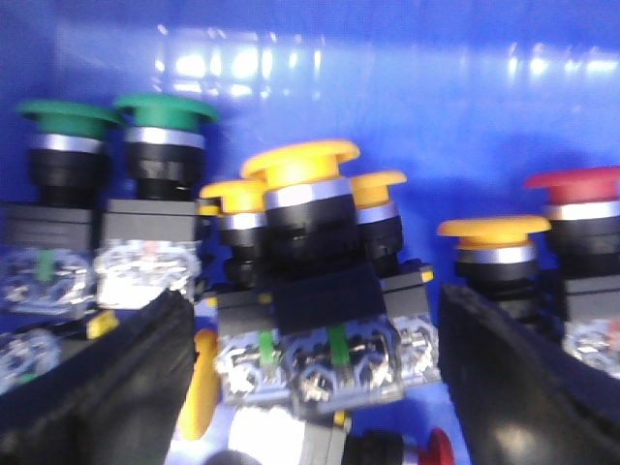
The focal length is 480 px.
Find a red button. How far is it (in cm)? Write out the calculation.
Position in the image: (586, 184)
Edge pixels: (572, 170), (574, 203)
Span in the image = √((574 − 572)² + (203 − 170)²) = 33 px
Real span ≈ 1.2 cm
Distance = focal length × real span ÷ span in the image = 480 × 1.2 ÷ 33 = 17.5 cm
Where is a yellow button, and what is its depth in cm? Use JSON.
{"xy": [308, 162], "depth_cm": 13.9}
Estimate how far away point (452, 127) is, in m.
0.20
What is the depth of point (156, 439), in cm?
9.4
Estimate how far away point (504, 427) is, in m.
0.08
